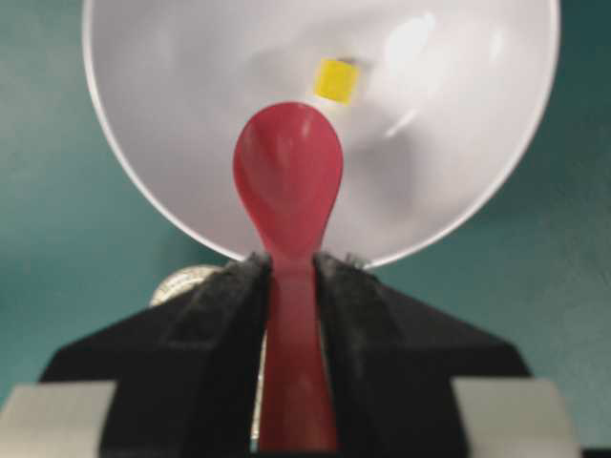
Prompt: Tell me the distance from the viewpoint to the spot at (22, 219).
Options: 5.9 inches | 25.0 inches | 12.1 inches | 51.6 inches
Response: 12.1 inches

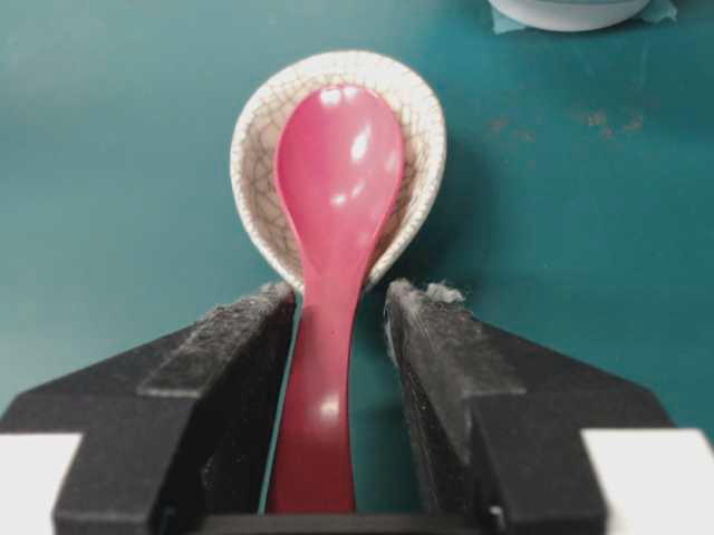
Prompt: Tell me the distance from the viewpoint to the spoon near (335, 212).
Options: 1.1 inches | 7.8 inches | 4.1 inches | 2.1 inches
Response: 7.8 inches

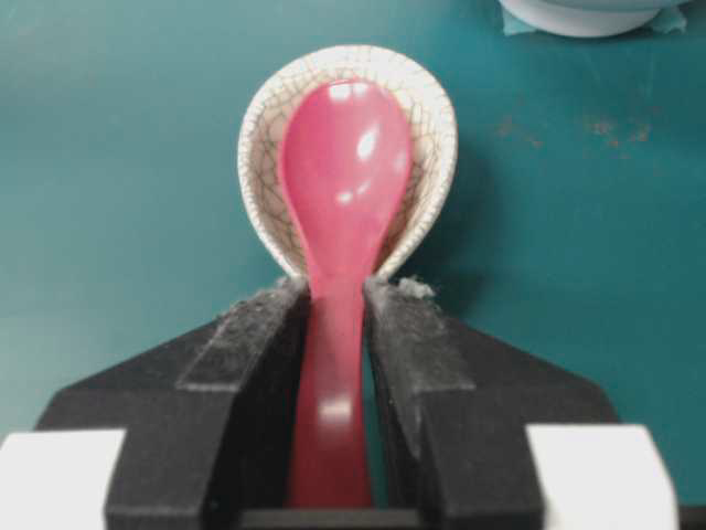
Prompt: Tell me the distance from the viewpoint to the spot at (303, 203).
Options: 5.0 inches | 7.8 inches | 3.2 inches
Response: 7.8 inches

